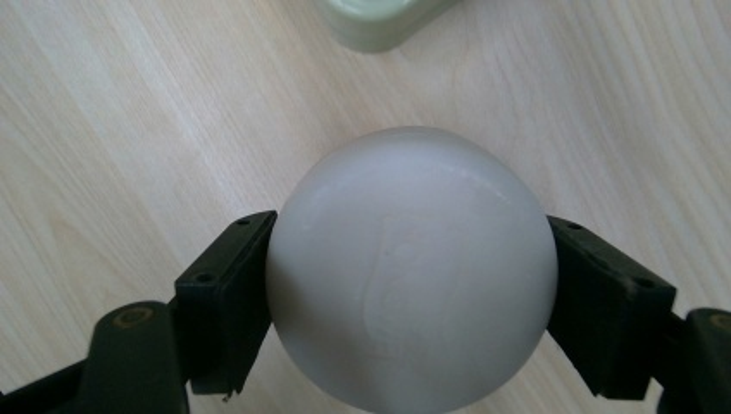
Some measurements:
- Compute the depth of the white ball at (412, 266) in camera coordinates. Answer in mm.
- 71 mm
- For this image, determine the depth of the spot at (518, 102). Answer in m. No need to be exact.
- 0.14 m
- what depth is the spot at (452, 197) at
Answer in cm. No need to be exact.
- 7 cm
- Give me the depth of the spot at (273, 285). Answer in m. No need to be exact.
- 0.08 m
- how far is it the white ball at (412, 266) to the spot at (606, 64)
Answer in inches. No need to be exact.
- 5 in
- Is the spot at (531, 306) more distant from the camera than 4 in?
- No
